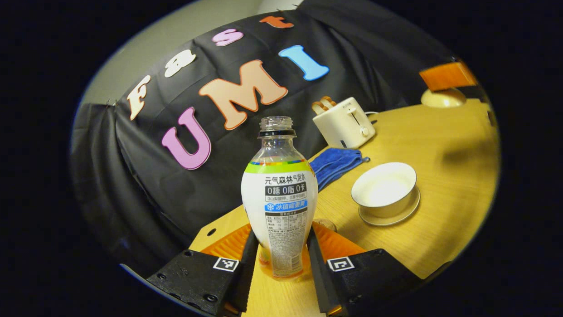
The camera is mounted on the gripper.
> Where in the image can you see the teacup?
(385,190)
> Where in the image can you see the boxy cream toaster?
(344,122)
